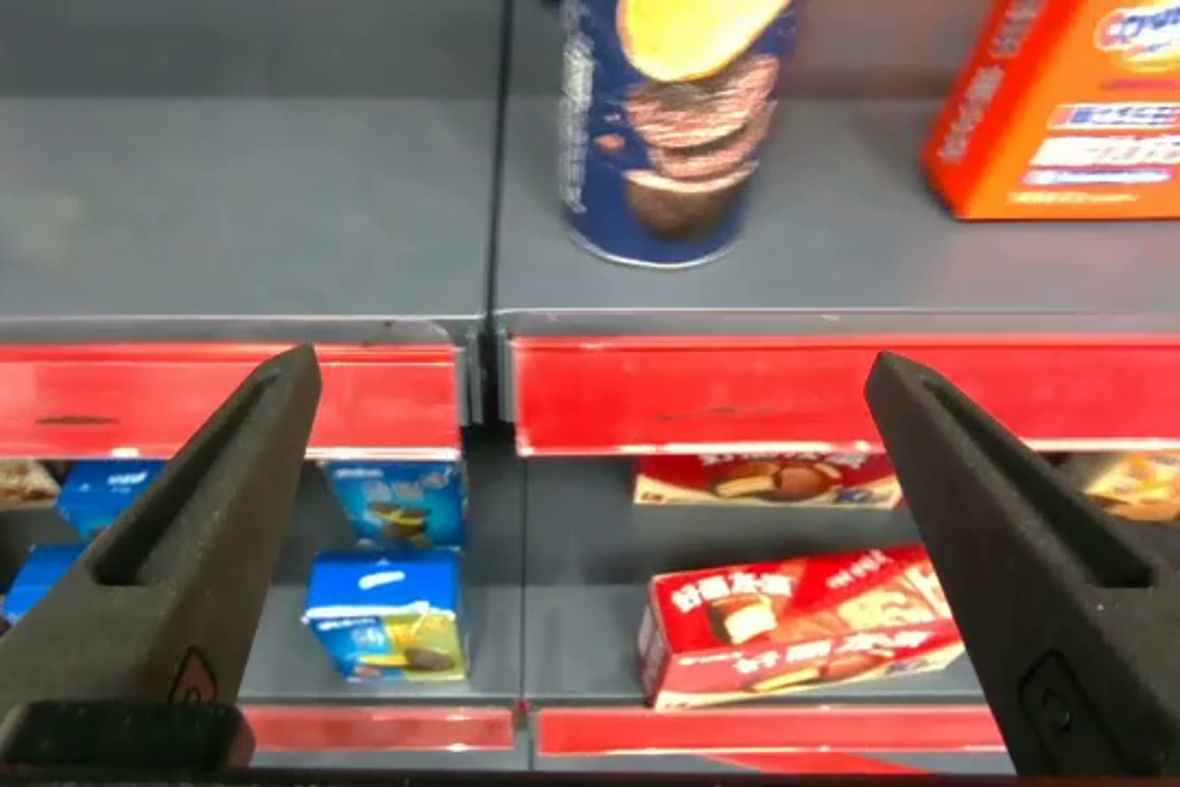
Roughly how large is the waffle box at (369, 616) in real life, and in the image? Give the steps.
True span ≈ 10.0 cm
Edge pixels: (304, 618), (459, 614)
Apparent span = √((459 - 304)² + (618 - 614)²) = 155 px
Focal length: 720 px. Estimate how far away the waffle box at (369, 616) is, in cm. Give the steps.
Depth = focal length × true span / apparent span = 720 × 10.0 / 155 = 46.5 cm
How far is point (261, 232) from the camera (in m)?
0.258
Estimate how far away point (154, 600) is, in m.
0.074
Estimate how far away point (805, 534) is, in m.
0.625
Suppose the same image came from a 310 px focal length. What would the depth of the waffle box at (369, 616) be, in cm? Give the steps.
Depth = focal length × true span / apparent span = 310 × 10.0 / 155 = 20.0 cm
